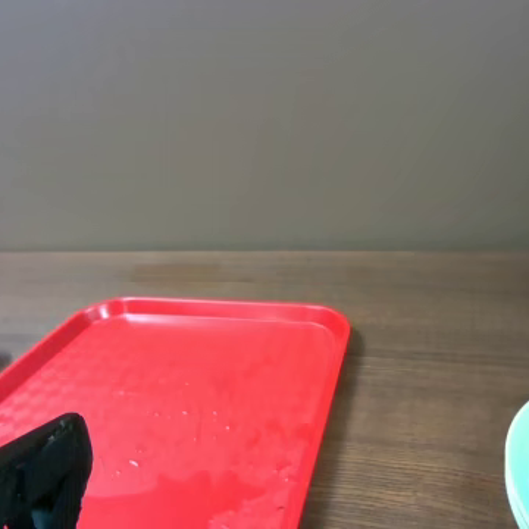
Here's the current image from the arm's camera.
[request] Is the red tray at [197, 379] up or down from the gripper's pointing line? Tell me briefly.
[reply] Go down.
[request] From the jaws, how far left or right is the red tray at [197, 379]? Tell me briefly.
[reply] 10.7 cm to the left, roughly.
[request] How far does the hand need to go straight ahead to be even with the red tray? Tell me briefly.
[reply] 26.1 cm in the pointing direction.
